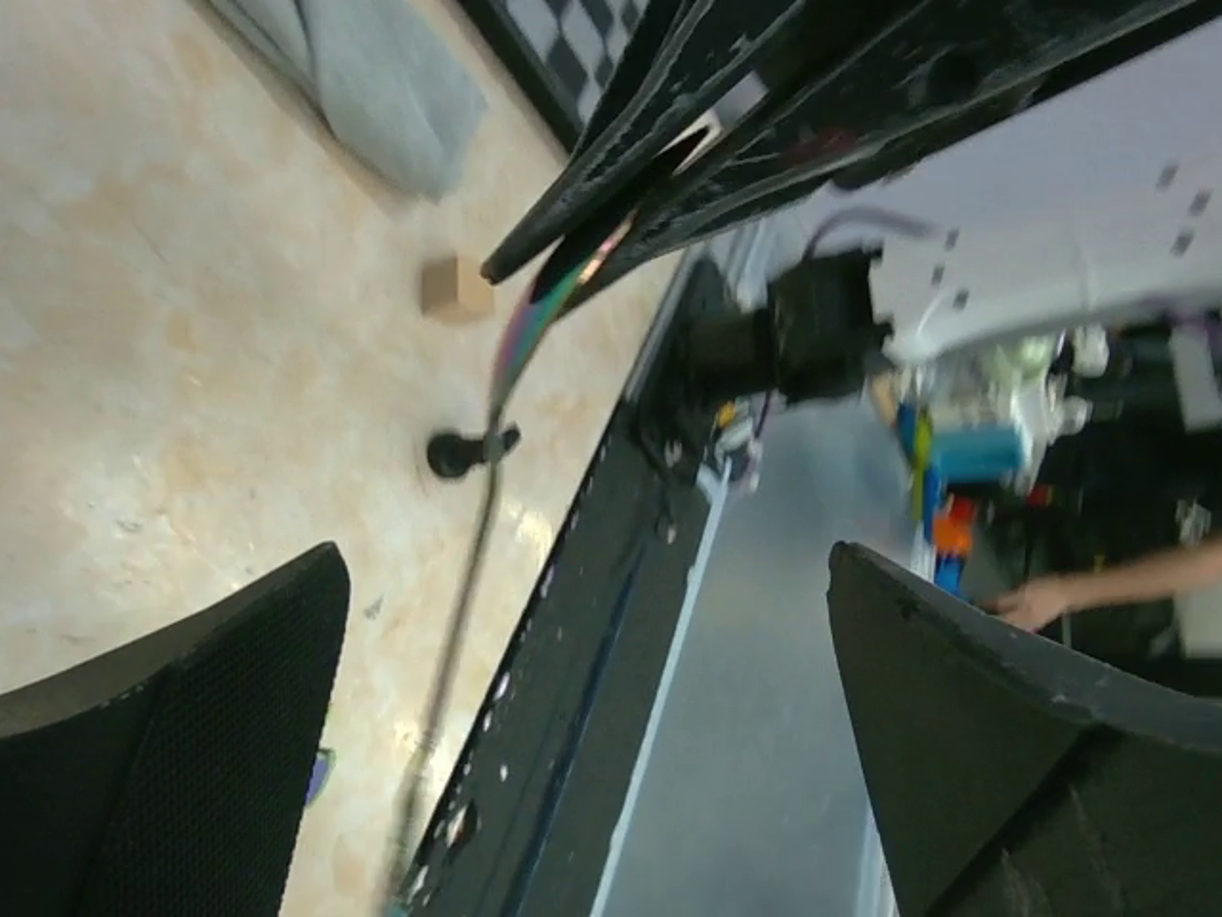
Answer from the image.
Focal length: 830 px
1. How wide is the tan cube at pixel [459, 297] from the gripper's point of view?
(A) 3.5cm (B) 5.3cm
A
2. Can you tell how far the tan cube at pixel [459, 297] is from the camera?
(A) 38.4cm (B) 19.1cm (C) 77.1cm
A
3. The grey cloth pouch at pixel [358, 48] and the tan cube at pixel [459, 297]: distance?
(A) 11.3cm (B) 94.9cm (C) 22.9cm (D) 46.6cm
A
